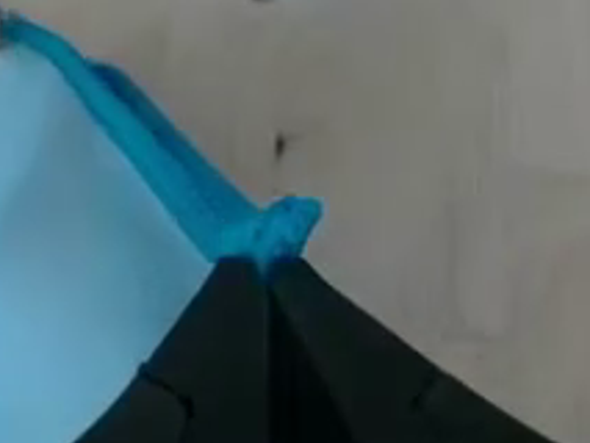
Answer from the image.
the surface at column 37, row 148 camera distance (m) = 0.239
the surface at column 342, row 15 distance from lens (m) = 0.255
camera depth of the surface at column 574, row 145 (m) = 0.241
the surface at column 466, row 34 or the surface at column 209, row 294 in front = surface at column 209, row 294
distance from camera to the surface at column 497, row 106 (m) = 0.245
